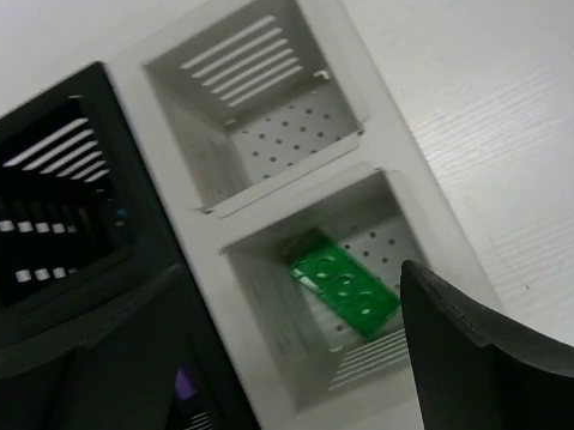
[request] How much jaw opening does the green lego at (344, 282) require?
(a) 3.2 cm
(b) 2.2 cm
[reply] (a)
[request] checking depth order, the green lego at (344, 282) or the white container at (285, 203) nearer the camera?
(a) the white container
(b) the green lego
[reply] (a)
